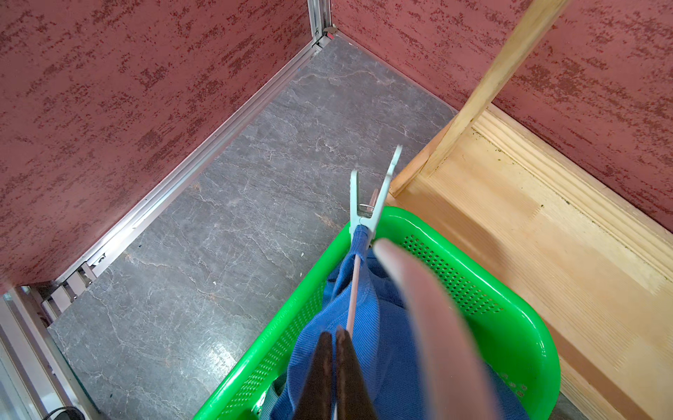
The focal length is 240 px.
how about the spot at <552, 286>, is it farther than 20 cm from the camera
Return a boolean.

true

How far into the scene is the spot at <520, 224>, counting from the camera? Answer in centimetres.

Around 37.3 cm.

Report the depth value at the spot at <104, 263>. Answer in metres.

That's 0.399 m.

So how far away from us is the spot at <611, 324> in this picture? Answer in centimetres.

33.0 cm, roughly.

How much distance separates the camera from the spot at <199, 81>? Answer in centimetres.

Depth: 41.6 cm.

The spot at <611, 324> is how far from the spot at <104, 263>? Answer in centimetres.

About 78.2 cm.

